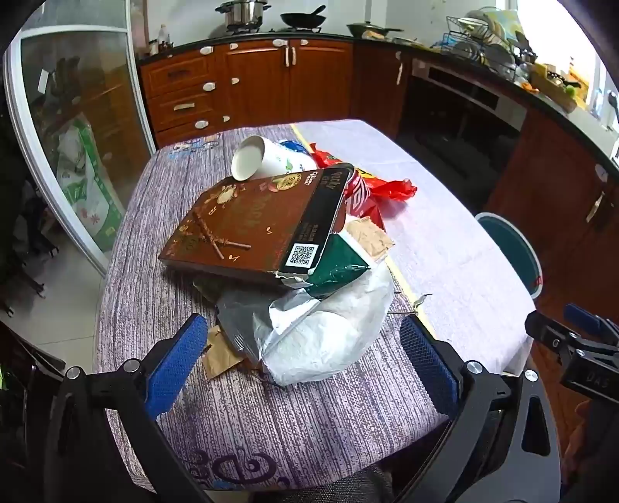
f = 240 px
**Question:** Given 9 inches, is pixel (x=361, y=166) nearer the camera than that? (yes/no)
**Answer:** No

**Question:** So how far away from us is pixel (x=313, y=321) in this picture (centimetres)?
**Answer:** About 16.2 centimetres

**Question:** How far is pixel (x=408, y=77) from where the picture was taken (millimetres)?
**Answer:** About 779 millimetres

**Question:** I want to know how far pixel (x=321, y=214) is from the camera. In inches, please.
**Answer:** About 6.0 inches

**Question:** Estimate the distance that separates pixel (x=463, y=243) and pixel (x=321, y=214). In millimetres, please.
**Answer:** About 265 millimetres

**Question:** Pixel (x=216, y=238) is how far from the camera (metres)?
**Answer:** About 0.187 metres

